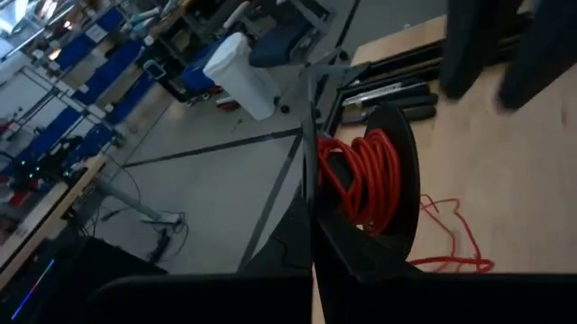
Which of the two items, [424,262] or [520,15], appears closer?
[424,262]

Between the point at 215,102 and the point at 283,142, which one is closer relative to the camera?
the point at 283,142

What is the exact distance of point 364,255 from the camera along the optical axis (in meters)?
0.066

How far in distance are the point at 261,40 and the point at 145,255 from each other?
1.881m

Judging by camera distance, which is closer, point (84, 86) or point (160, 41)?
point (160, 41)

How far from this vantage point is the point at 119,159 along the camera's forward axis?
474.2cm

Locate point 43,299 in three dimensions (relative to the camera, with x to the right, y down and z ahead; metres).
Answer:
(-1.248, 0.683, 1.460)

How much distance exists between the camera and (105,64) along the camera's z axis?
491.1 centimetres

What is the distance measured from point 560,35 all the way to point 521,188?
0.897ft

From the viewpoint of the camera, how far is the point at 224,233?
1.881 meters

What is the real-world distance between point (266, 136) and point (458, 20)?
7.297 feet

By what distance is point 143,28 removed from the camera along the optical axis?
330.4cm

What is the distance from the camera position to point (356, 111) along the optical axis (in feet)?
1.698

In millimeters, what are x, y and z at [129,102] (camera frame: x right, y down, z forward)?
(-2855, -1108, 5137)

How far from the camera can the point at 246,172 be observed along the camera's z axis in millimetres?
2162

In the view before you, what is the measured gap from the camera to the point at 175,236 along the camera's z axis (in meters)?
2.232

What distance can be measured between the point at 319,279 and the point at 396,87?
1.468 ft
